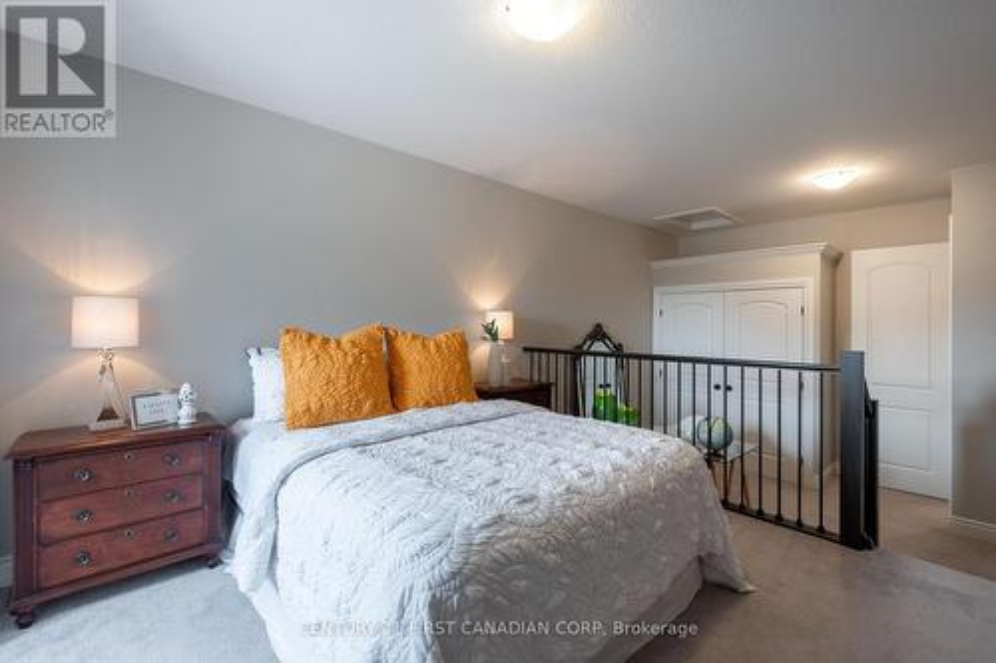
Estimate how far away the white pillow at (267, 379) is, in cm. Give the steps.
Opposite edges: (263, 347), (270, 421)
True span ≈ 38.2 cm
Span in pixels = √((270 - 263)² + (421 - 347)²) = 74 px
Focal length ≈ 440 px
Depth = focal length · true span / span in pixels = 440 · 38.2 / 74 = 227.1 cm
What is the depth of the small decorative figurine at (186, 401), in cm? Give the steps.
Opposite edges: (187, 382), (187, 425)
True span ≈ 20.1 cm
Span in pixels = 425 - 382 = 43 px
Depth = focal length · true span / span in pixels = 440 · 20.1 / 43 = 205.7 cm
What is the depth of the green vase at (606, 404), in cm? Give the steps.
Opposite edges: (605, 384), (605, 420)
True span ≈ 33.1 cm
Span in pixels = 420 - 384 = 36 px
Depth = focal length · true span / span in pixels = 440 · 33.1 / 36 = 404.6 cm
